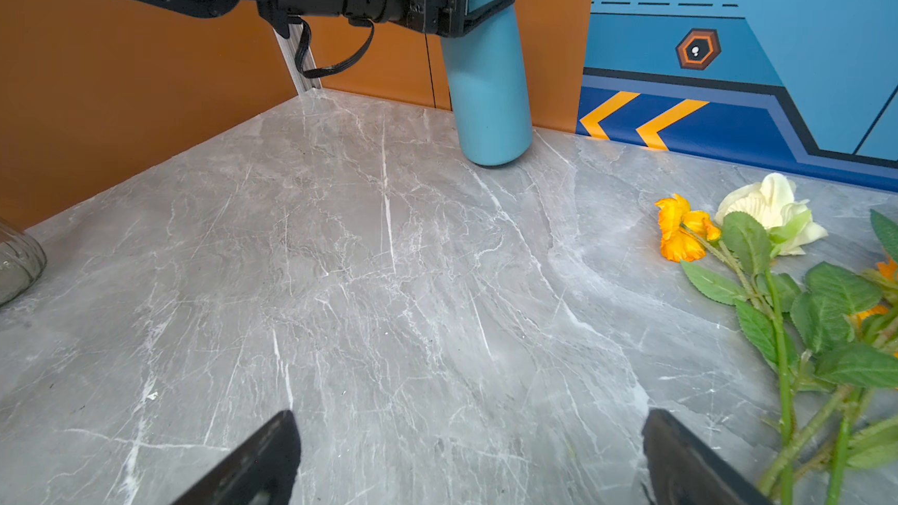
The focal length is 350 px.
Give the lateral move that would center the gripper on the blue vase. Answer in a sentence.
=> The arm's lateral step to align the jaws with the blue vase is 2.0 centimeters right.
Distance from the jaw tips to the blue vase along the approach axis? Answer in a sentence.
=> Depth-wise, along the approach, the blue vase lies in front of the fingers by 34.9 centimeters.
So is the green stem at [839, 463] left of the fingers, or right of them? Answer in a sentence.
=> Relative to the gripper, the green stem at [839, 463] is on the right.
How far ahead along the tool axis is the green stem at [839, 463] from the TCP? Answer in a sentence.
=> The approach-axis offset between the TCP and the green stem at [839, 463] is 5.6 centimeters.
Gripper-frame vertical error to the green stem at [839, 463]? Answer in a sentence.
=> The up/down offset of the green stem at [839, 463] from the tool axis, in the end effector's frame, is 11.3 centimeters down.
